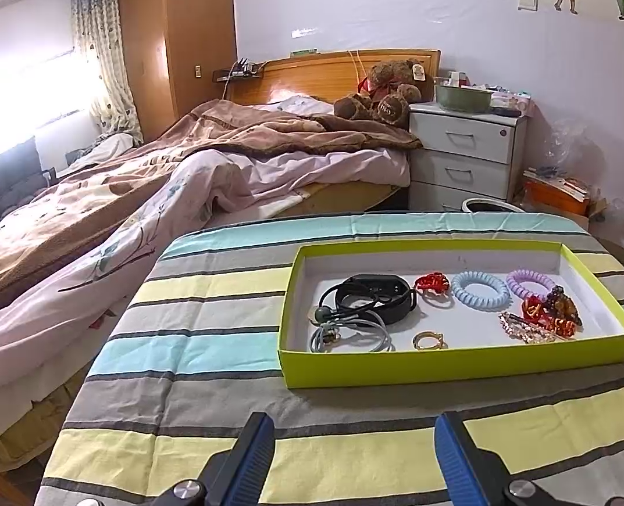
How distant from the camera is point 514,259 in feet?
1.082

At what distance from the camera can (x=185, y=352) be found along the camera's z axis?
0.274m

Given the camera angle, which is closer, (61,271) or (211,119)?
(61,271)

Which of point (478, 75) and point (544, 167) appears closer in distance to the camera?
point (544, 167)

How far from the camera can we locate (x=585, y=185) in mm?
1235

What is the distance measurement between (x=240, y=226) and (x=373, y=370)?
0.315m

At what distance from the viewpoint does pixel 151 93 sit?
7.258 feet

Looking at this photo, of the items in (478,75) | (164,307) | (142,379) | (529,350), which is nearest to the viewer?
(529,350)

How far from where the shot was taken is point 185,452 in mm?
190

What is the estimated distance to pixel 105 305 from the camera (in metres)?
0.567

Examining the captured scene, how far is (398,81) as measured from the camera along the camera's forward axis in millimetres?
1403

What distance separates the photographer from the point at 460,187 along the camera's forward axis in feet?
4.090

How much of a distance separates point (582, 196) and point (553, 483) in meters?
1.449

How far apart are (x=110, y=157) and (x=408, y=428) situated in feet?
8.535

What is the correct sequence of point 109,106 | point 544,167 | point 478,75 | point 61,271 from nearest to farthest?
point 61,271
point 544,167
point 478,75
point 109,106

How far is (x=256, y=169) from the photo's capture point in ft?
3.116

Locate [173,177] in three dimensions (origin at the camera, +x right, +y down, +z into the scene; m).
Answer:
(-0.301, -0.174, 0.728)

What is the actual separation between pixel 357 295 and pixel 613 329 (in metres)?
0.236

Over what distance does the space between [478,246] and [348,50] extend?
6.131 feet

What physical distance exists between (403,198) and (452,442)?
1.399 m

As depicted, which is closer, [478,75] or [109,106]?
[478,75]

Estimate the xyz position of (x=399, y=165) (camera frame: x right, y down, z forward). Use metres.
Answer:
(0.297, -0.317, 1.218)

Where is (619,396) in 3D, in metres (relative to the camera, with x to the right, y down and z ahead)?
(0.228, 0.095, 0.176)
